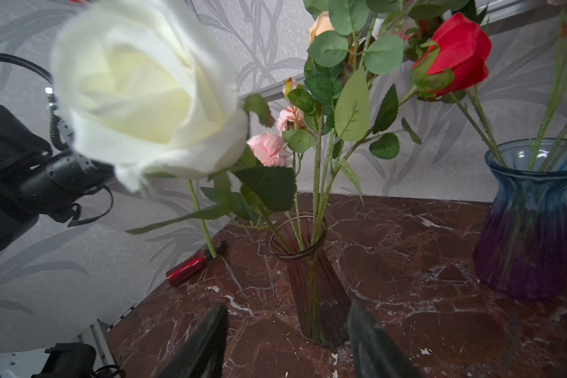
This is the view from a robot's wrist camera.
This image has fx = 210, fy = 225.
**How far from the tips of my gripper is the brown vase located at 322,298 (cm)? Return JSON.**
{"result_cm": 27.3}

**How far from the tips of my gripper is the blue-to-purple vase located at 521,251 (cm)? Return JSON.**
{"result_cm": 41.5}

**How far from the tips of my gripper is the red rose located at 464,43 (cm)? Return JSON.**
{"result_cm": 23.9}

